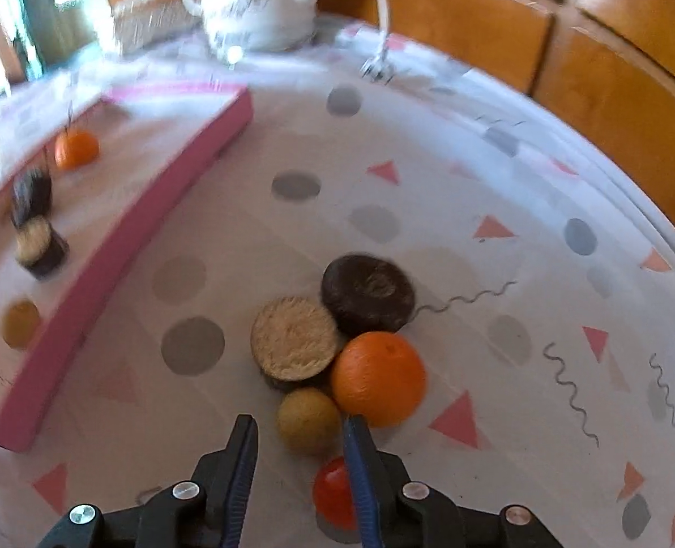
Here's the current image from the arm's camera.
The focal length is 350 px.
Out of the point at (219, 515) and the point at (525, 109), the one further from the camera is the point at (525, 109).
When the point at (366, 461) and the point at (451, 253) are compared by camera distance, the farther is the point at (451, 253).
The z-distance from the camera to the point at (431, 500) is 3 in.
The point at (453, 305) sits 7 in from the camera.
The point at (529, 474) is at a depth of 5 in.
